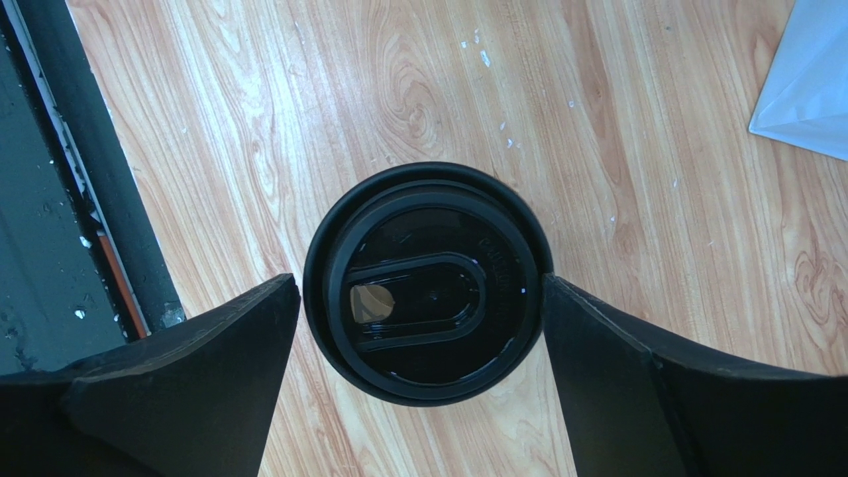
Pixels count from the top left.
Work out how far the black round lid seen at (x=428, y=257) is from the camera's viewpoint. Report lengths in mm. 142 millimetres
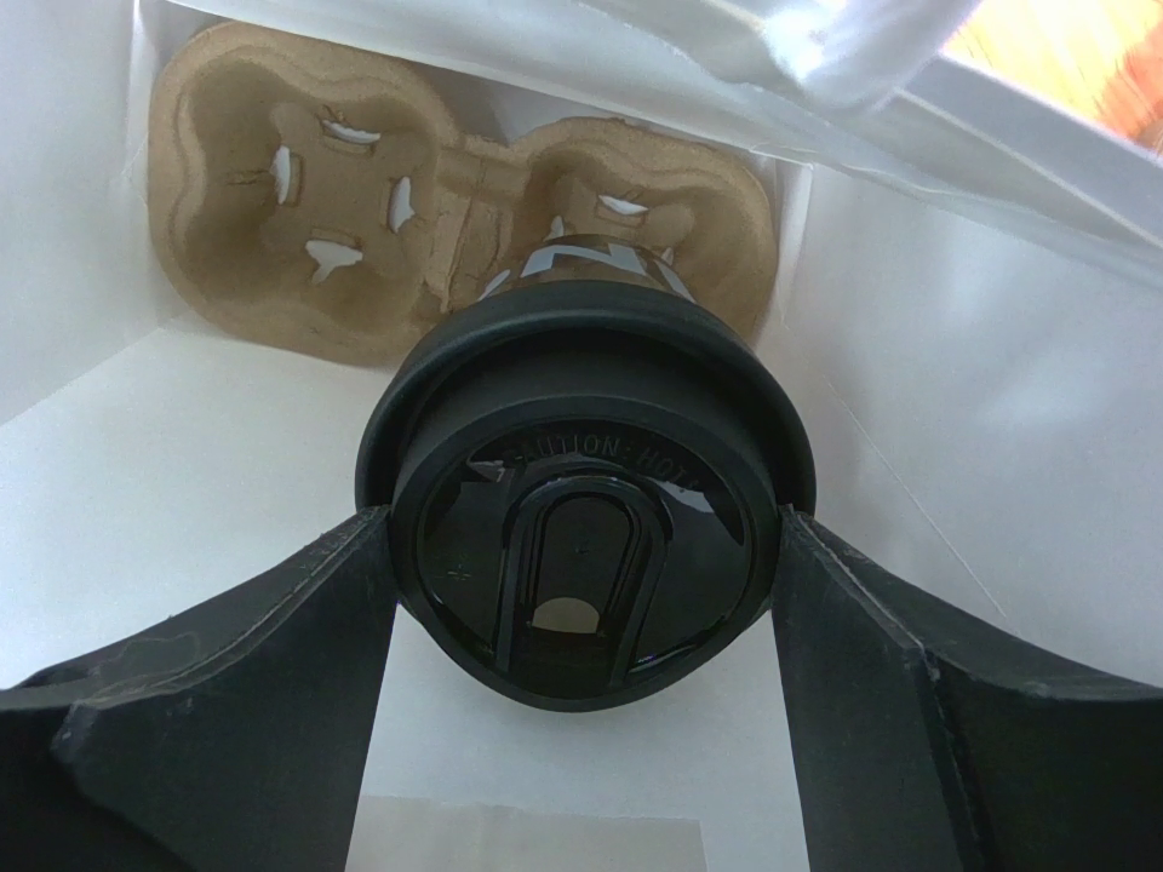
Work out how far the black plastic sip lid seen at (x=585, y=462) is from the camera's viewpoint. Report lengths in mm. 136 millimetres
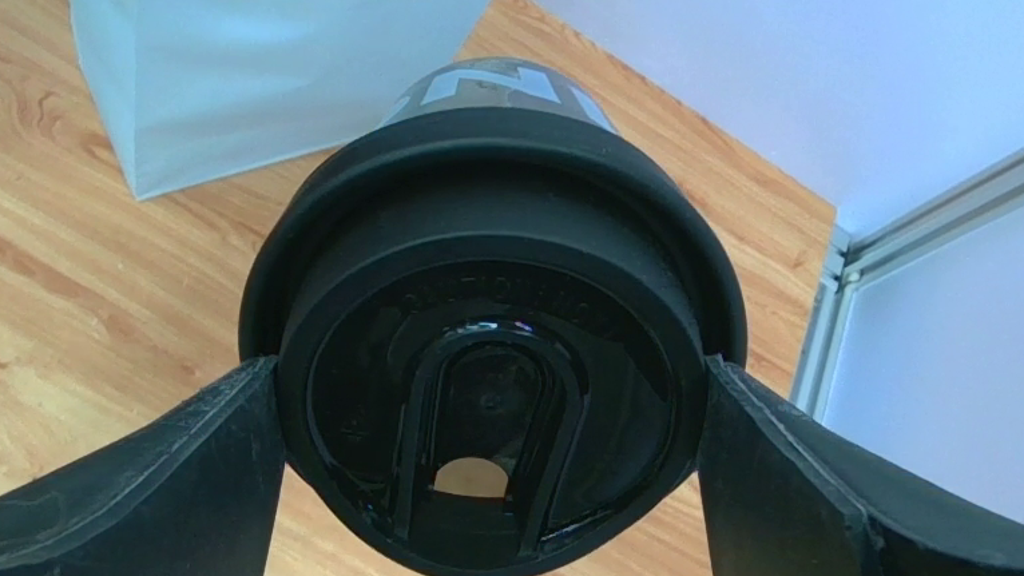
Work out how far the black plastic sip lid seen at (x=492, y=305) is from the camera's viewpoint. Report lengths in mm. 137 millimetres
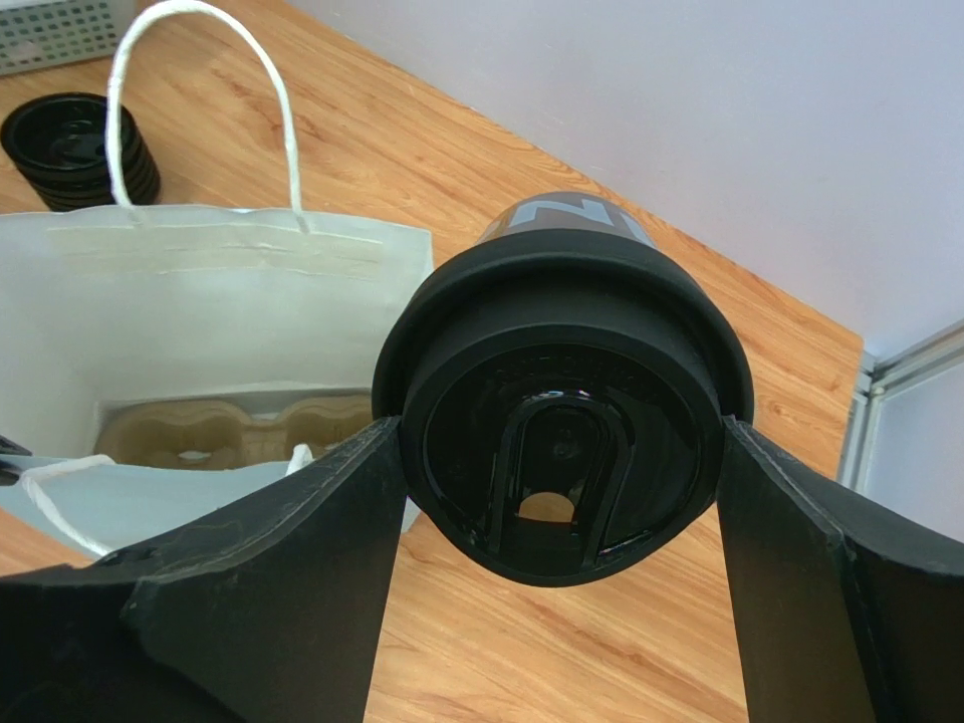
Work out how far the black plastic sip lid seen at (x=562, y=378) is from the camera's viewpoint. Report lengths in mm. 136 millimetres
